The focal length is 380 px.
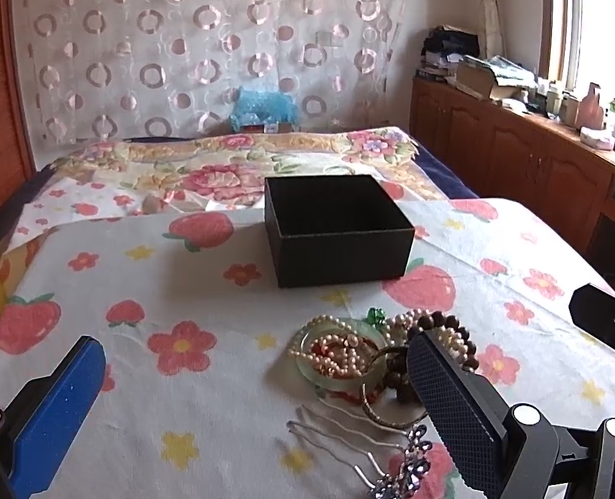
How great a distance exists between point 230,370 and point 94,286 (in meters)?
0.168

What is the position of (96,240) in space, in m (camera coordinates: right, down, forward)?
(-0.243, -0.009, 0.388)

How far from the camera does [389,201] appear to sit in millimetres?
385

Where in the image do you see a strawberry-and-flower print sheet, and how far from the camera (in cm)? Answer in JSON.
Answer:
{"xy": [197, 426], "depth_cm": 22.0}

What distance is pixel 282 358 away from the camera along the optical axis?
278 mm

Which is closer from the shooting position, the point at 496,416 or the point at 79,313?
the point at 496,416

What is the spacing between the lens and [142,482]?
7.10 inches

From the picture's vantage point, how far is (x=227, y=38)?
6.004 feet

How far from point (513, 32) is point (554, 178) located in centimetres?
107.0

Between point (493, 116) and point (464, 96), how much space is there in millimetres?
253

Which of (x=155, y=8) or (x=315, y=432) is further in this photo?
(x=155, y=8)

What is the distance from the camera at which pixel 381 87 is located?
2.153 m

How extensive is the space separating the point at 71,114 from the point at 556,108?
2.673 meters

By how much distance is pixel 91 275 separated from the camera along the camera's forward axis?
0.336m

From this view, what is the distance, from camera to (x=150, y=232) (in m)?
0.409

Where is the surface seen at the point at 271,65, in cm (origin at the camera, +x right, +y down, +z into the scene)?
(-18.8, -106.5, 199.3)

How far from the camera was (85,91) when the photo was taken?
1.743 m

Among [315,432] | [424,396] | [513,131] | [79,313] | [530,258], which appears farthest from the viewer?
[513,131]
